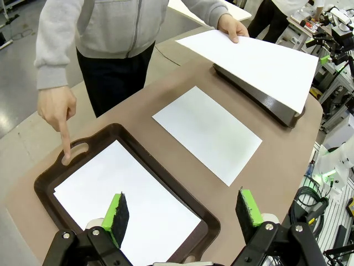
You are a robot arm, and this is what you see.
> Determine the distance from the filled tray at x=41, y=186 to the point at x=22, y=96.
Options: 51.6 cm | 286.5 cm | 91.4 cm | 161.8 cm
161.8 cm
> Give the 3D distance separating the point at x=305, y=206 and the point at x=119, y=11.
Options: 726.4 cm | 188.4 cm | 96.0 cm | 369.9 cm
96.0 cm
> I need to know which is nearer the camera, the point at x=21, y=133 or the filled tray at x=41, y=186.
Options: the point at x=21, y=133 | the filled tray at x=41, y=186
the filled tray at x=41, y=186
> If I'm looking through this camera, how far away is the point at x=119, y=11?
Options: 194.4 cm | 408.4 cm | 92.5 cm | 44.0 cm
44.0 cm
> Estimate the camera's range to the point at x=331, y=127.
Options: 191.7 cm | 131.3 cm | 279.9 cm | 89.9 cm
191.7 cm
